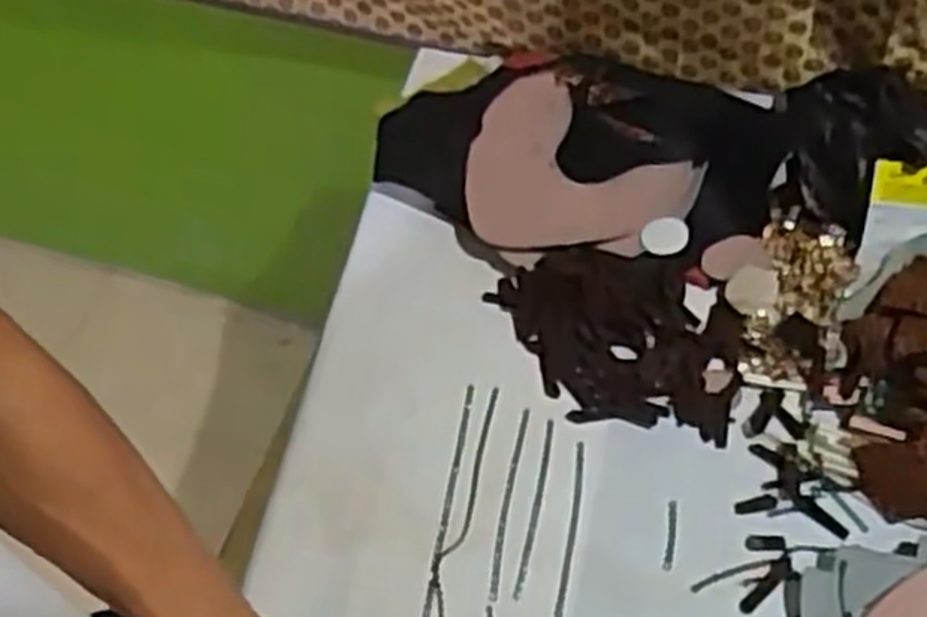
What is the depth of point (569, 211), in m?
0.784
